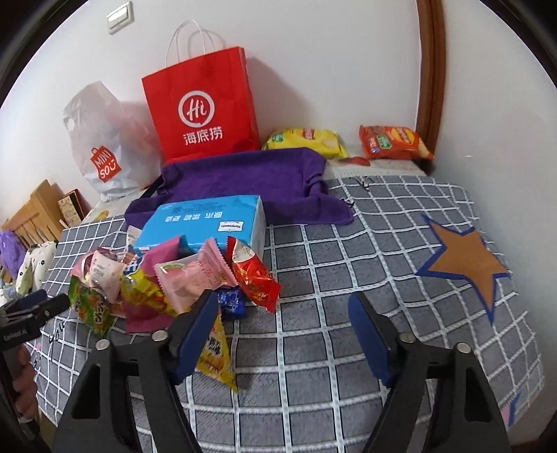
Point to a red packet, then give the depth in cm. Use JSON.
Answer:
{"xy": [257, 278], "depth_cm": 18.2}

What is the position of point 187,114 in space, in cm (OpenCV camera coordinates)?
(-20.4, -26.3, 37.3)

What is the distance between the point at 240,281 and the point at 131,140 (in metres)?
0.449

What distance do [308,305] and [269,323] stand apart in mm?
44

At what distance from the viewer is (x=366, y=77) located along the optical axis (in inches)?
15.91

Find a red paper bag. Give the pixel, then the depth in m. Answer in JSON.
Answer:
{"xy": [202, 108], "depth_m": 0.366}

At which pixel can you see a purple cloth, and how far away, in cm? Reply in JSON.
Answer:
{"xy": [243, 181], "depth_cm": 40.0}

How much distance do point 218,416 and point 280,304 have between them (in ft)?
0.427

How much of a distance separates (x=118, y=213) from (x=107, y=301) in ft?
0.949

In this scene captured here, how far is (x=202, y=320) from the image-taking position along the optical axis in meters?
0.087

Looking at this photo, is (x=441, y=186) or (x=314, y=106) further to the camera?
(x=314, y=106)

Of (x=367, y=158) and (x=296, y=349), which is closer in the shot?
(x=296, y=349)

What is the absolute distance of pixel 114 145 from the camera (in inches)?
13.74

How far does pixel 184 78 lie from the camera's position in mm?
312

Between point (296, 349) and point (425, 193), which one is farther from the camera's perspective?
point (425, 193)

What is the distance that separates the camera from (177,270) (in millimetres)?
183

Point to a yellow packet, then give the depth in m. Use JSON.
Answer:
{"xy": [216, 352], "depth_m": 0.146}

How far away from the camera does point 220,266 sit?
20.2 cm

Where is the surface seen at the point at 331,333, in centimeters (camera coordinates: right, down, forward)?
(4.5, 8.9, 18.3)

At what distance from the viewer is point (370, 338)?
0.259 ft

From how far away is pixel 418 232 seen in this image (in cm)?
26.3

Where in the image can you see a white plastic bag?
(101, 146)
